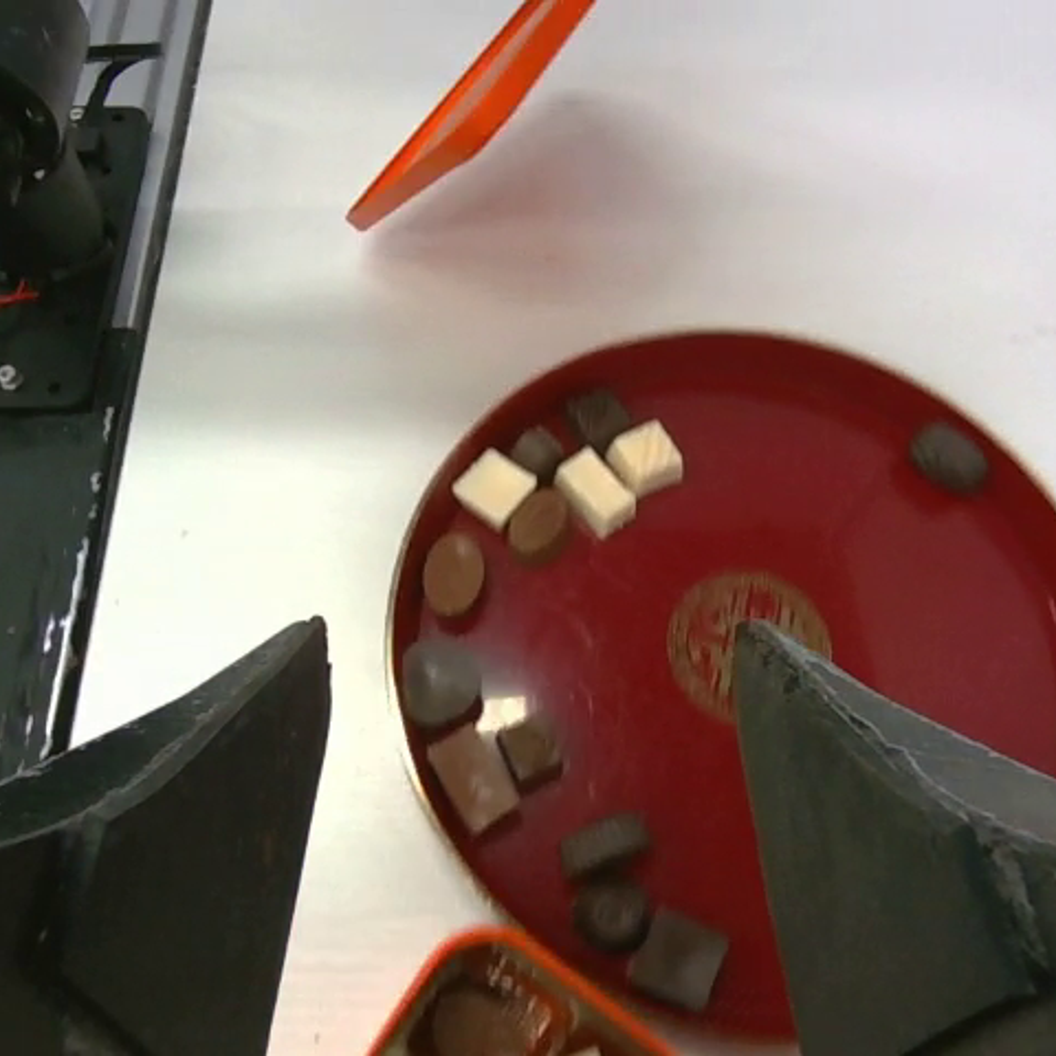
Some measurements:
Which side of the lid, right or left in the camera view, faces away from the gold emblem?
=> left
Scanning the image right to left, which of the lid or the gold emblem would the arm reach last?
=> the lid
